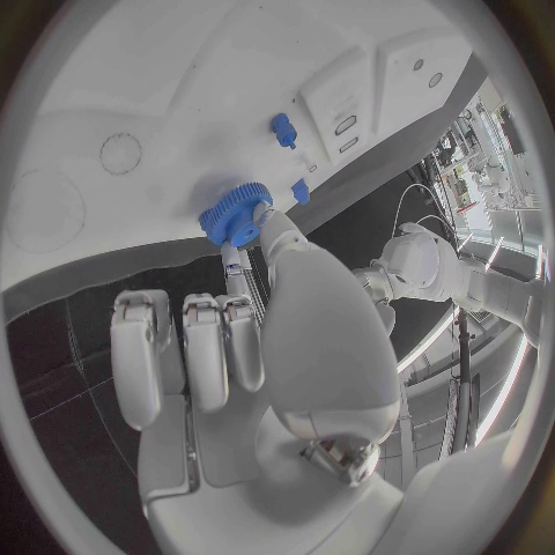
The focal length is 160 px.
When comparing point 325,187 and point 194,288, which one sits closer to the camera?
point 325,187

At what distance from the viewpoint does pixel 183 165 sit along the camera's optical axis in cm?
8.5

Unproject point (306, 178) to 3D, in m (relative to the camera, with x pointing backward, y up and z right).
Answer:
(-0.201, 0.112, 0.049)

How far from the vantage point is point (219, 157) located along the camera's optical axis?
0.325 feet

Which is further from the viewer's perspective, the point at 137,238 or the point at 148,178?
the point at 137,238

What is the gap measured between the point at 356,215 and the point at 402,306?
613 mm

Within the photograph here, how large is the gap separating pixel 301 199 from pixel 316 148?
6.8 centimetres

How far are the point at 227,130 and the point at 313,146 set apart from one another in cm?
9.9

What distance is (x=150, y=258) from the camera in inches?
5.97

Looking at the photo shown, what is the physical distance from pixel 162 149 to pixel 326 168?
204mm

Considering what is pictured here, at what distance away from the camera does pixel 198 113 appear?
0.199ft

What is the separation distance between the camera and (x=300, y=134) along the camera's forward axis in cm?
11.7

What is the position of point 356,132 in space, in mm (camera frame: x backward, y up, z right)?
(-128, 127, 92)

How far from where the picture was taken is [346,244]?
2.789 feet

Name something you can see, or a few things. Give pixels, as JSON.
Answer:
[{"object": "gear", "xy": [235, 212]}]

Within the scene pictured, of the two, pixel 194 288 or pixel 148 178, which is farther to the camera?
pixel 194 288

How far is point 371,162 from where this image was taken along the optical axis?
0.241 m

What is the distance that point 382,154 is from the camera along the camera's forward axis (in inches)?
8.69
